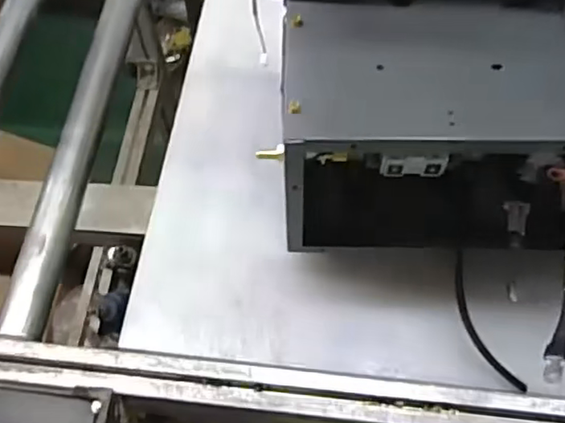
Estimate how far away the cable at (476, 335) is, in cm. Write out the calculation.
Edge pixels: (456, 252), (524, 394)
Real span ≈ 14.3 cm
Apparent span = √((524 − 456)² + (394 − 252)²) = 157 px
Focal length ≈ 600 px
Distance from the camera = focal length × real span / apparent span = 600 × 14.3 / 157 = 54.6 cm
